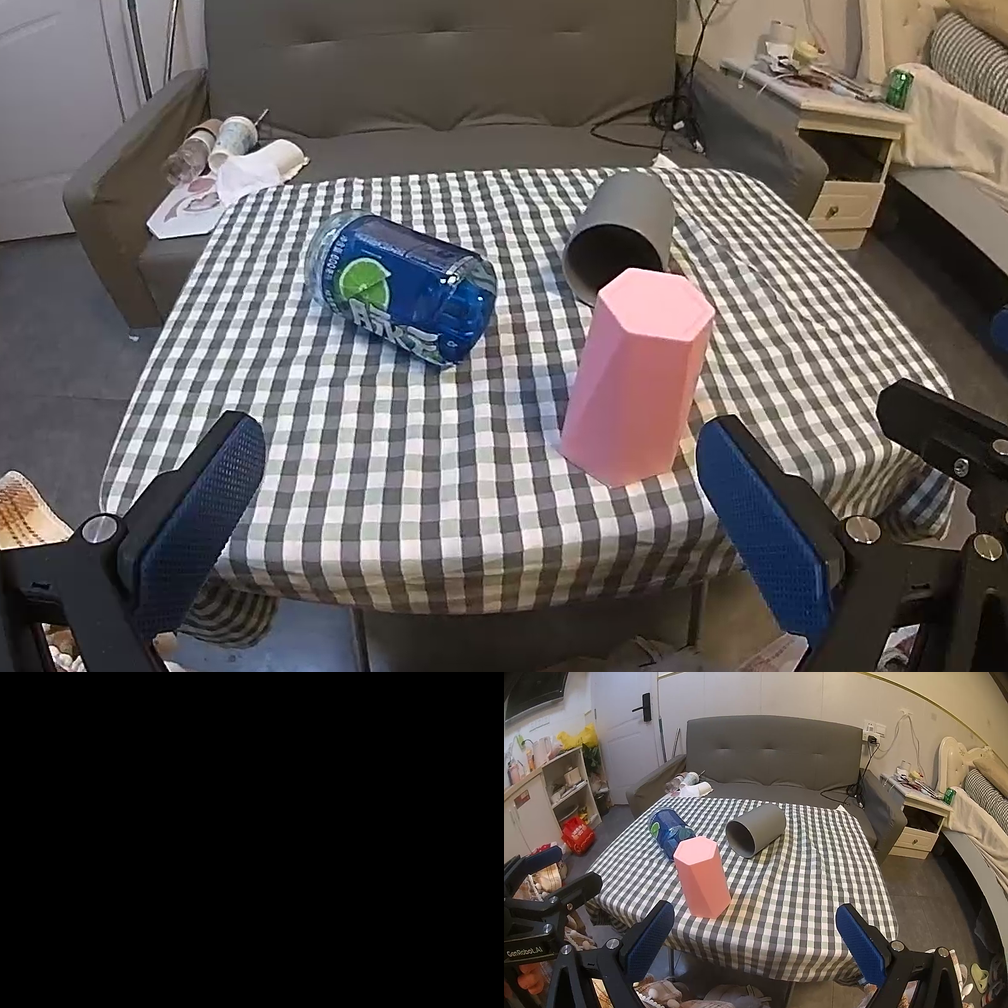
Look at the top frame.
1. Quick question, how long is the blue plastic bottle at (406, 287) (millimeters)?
Around 124 millimeters, longest side.
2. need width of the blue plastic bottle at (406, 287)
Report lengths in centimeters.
Looks like 6.7 centimeters.
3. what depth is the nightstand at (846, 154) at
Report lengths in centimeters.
About 131.5 centimeters.
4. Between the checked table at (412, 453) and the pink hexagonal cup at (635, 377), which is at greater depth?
It would be the checked table.
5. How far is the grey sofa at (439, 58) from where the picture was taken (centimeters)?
About 115.9 centimeters.
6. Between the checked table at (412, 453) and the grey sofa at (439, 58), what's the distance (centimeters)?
Around 106.8 centimeters, point to point.
